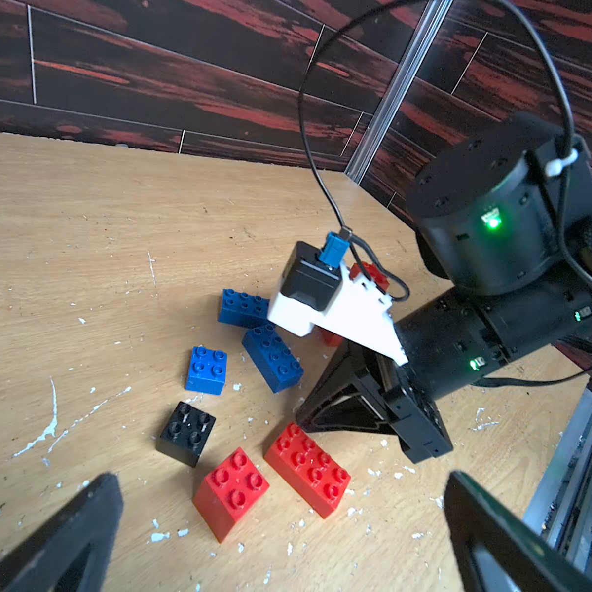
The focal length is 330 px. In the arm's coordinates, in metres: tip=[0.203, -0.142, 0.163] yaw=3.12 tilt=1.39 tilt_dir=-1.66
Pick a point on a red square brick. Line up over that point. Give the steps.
Red square brick: pixel (233, 484)
Where the gripper would land: below the picture
Gap right in the picture ~ 0.017 m
Gap up in the picture ~ 0.054 m
Picture right, in the arm's axes = (cos(yaw), sin(yaw)) = (cos(3.12), sin(3.12)) = (-1.000, 0.022)
Picture up, in the arm's axes = (-sin(yaw), cos(yaw)) = (-0.022, -1.000)
Move = gap right * picture right + gap up * picture up = 0.017 * (-1.000, 0.022) + 0.054 * (-0.022, -1.000) = (-0.018, -0.054) m
Goal = tip + move = (0.203, -0.142) + (-0.018, -0.054) = (0.185, -0.196) m
Length of the move = sqrt((-0.018)**2 + (-0.054)**2) = 0.057 m
Already lined up (within 0.02 m)? 0.057 >= 0.02, so no
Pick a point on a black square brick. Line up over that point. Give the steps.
Black square brick: pixel (187, 430)
Where the gripper would land: below the picture
Gap right in the picture ~ -0.017 m
Gap up in the picture ~ 0.093 m
Picture right, in the arm's axes = (cos(yaw), sin(yaw)) = (cos(3.12), sin(3.12)) = (-1.000, 0.022)
Picture up, in the arm's axes = (-sin(yaw), cos(yaw)) = (-0.022, -1.000)
Move = gap right * picture right + gap up * picture up = -0.017 * (-1.000, 0.022) + 0.093 * (-0.022, -1.000) = (0.015, -0.093) m
Goal = tip + move = (0.203, -0.142) + (0.015, -0.093) = (0.218, -0.235) m
Length of the move = sqrt(0.015**2 + (-0.093)**2) = 0.094 m
Already lined up (within 0.02 m)? 0.094 >= 0.02, so no
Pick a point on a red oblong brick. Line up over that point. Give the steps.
Red oblong brick: pixel (307, 469)
Where the gripper would land: below the picture
Gap right in the picture ~ 0.078 m
Gap up in the picture ~ 0.082 m
Picture right, in the arm's axes = (cos(yaw), sin(yaw)) = (cos(3.12), sin(3.12)) = (-1.000, 0.022)
Picture up, in the arm's axes = (-sin(yaw), cos(yaw)) = (-0.022, -1.000)
Move = gap right * picture right + gap up * picture up = 0.078 * (-1.000, 0.022) + 0.082 * (-0.022, -1.000) = (-0.080, -0.080) m
Goal = tip + move = (0.203, -0.142) + (-0.080, -0.080) = (0.123, -0.222) m
Length of the move = sqrt((-0.080)**2 + (-0.080)**2) = 0.113 m
Already lined up (within 0.02 m)? 0.113 >= 0.02, so no
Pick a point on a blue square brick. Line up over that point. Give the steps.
Blue square brick: pixel (207, 369)
Where the gripper would land: below the picture
Gap right in the picture ~ -0.011 m
Gap up in the picture ~ 0.148 m
Picture right, in the arm's axes = (cos(yaw), sin(yaw)) = (cos(3.12), sin(3.12)) = (-1.000, 0.022)
Picture up, in the arm's axes = (-sin(yaw), cos(yaw)) = (-0.022, -1.000)
Move = gap right * picture right + gap up * picture up = -0.011 * (-1.000, 0.022) + 0.148 * (-0.022, -1.000) = (0.008, -0.148) m
Goal = tip + move = (0.203, -0.142) + (0.008, -0.148) = (0.211, -0.290) m
Length of the move = sqrt(0.008**2 + (-0.148)**2) = 0.148 m
Already lined up (within 0.02 m)? 0.148 >= 0.02, so no
